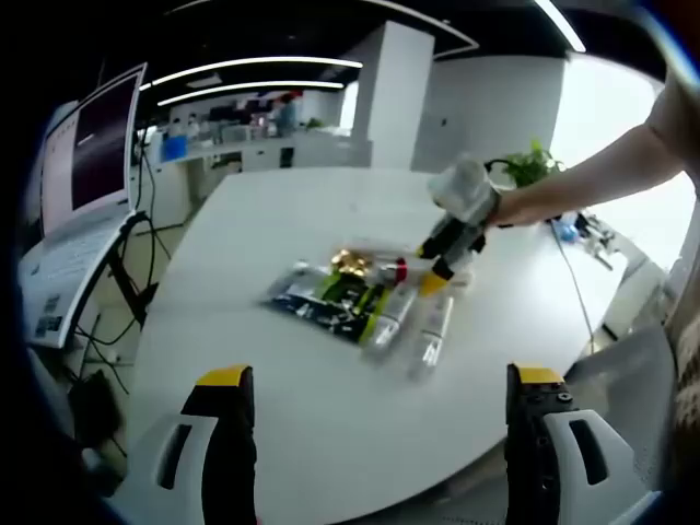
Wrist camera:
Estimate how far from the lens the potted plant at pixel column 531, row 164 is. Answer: 807 mm
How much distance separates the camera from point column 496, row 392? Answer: 214 mm
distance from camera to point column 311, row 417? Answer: 179 mm
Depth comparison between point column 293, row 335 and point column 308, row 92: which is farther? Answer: Point column 308, row 92
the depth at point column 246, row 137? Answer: 2490 mm
